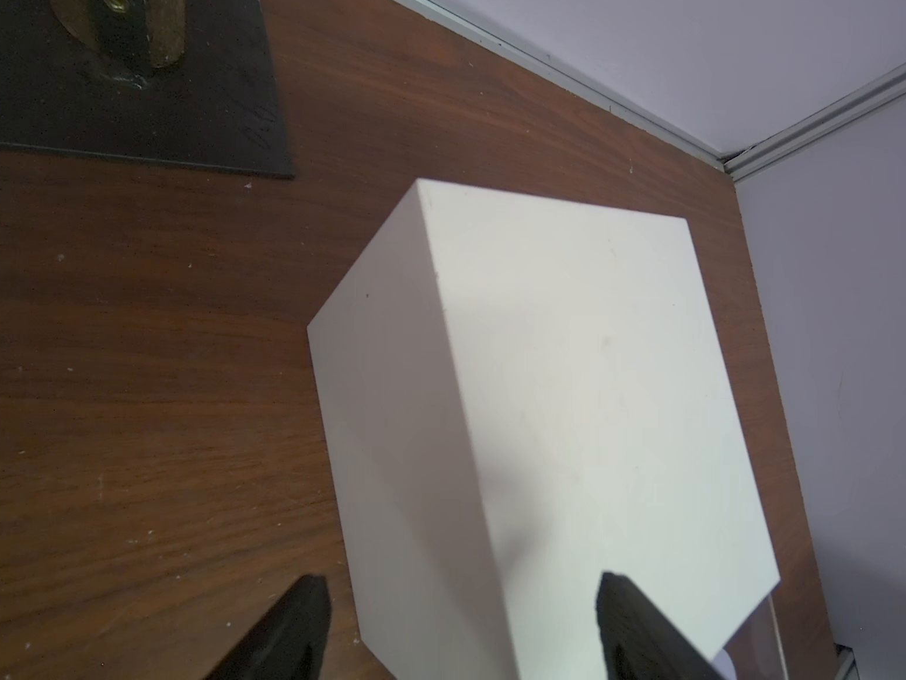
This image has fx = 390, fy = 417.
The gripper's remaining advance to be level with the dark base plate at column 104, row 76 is 170 mm.
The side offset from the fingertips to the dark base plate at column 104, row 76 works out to 176 mm to the left.
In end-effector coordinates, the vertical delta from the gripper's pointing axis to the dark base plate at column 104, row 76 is 115 mm up.
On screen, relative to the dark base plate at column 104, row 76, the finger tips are lower.
